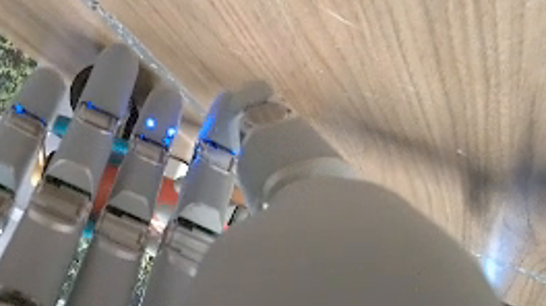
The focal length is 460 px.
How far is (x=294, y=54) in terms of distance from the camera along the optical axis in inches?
10.81

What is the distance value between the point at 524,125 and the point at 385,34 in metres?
0.080

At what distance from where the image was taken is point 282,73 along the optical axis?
30.3 centimetres

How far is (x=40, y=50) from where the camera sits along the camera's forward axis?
19.26 inches

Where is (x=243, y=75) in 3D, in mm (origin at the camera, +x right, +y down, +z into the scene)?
(-24, -48, 332)

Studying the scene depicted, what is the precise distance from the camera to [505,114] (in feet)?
0.830

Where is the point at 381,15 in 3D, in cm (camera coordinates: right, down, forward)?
(4.1, -5.1, 21.7)

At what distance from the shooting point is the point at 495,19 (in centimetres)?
19.6

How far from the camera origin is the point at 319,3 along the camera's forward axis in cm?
22.3

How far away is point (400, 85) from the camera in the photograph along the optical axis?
26.4 cm

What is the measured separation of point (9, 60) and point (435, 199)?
48.0 centimetres

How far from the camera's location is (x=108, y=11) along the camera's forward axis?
32.0cm

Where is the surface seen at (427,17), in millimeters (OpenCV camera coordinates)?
(56, -47, 208)

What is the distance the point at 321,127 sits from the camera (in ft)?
1.180

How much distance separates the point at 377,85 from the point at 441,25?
2.59 inches

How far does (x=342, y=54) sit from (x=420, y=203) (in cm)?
21.5
